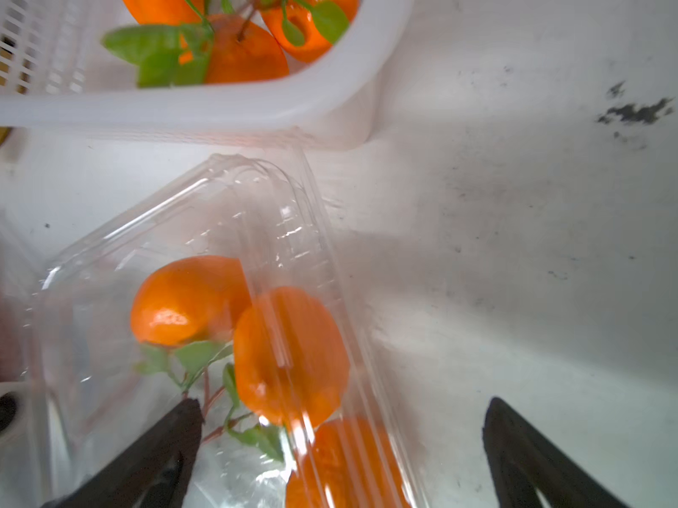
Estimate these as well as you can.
I want to know how far the spot at (532, 35) is from the camera. Roughly is fine.

That's 16cm.

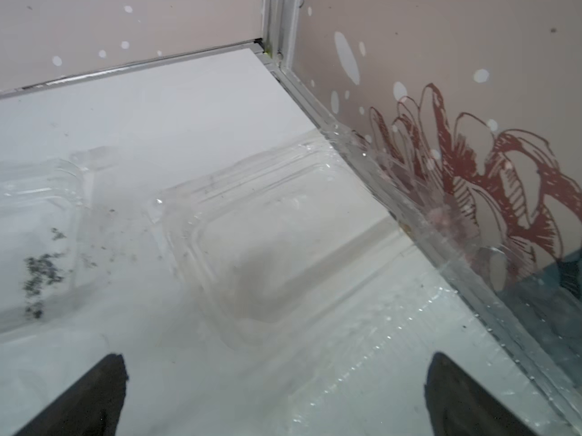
I want to know how far the spot at (241, 137) is from the camera. Roughly is fine.

That's 32cm.

